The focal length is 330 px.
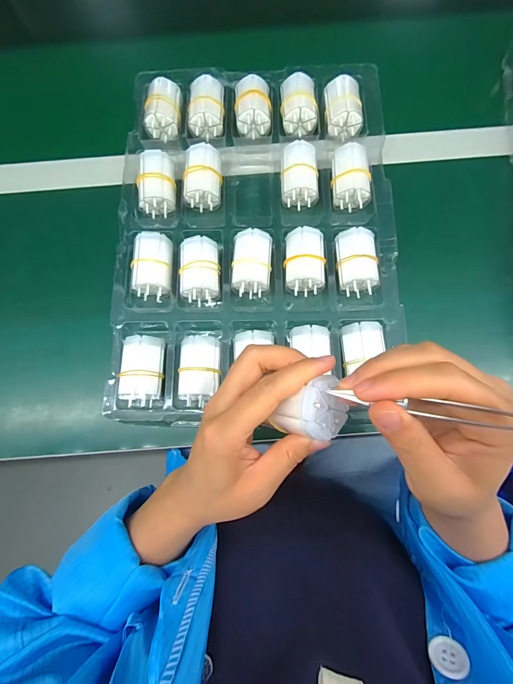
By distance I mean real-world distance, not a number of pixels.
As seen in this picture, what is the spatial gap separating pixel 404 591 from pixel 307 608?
0.065 meters

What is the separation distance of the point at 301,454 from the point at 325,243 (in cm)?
21.3

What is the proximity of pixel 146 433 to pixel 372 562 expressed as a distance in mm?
217

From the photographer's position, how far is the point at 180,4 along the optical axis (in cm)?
122.6

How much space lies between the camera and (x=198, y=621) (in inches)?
7.21

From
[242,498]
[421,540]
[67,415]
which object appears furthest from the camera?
[67,415]

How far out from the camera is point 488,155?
37.9 centimetres

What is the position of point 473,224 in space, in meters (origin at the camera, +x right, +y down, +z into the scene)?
(0.237, -0.129, 0.361)

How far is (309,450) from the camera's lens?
8.15 inches

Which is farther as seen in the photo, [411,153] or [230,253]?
[411,153]

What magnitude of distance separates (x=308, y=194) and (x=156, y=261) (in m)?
0.171

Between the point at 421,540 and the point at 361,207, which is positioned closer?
the point at 421,540

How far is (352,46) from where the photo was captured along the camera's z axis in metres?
1.198

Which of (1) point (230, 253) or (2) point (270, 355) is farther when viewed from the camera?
(1) point (230, 253)

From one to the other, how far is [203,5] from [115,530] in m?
1.735

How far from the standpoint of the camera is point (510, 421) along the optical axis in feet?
0.494

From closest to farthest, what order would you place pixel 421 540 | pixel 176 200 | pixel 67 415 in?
pixel 421 540 → pixel 67 415 → pixel 176 200

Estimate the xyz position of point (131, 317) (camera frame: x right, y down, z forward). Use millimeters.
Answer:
(-123, -24, 324)

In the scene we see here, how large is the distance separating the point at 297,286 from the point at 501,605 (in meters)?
0.276

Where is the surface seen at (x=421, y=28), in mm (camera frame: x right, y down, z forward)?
(507, -963, 1014)

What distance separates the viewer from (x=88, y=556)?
23.9cm

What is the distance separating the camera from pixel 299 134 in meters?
0.377

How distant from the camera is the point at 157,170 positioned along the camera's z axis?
0.342 m
